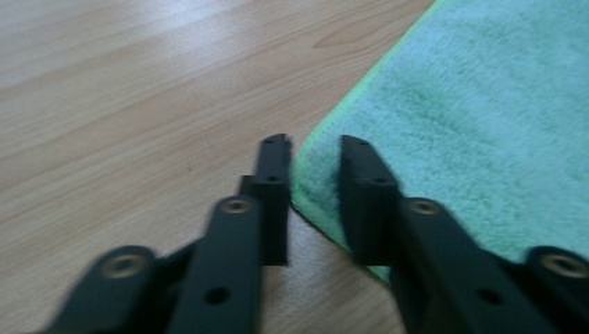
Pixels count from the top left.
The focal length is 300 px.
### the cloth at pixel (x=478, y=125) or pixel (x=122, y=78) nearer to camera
The cloth at pixel (x=478, y=125)

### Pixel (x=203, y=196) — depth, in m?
0.109 m

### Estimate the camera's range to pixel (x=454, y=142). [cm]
10.7 cm

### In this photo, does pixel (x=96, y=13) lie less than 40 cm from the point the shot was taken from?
Yes

